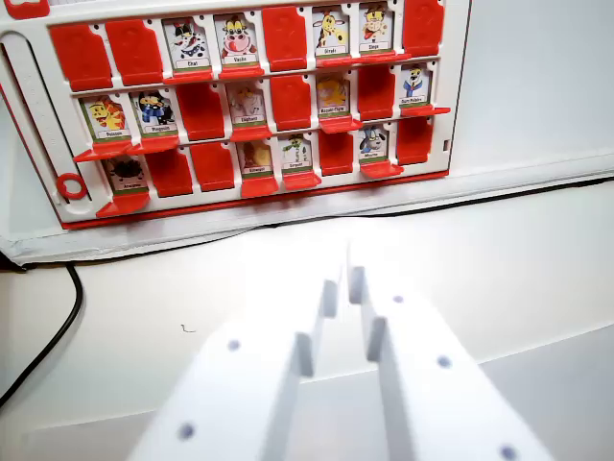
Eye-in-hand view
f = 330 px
Find the distance between the sixth card at (330, 32) and the camera. Report lengths in millimetres. 225 millimetres from the camera.
Depth reading at the red-and-white game board at (28, 86) in millimetres? About 207 millimetres.
Estimate how far from the lens the surface at (503, 146) is. Report lengths in millimetres. About 298 millimetres from the camera.
Which sits closer to the camera, the surface at (533, 33) or the surface at (15, 117), in this frame? The surface at (15, 117) is nearer the lens.
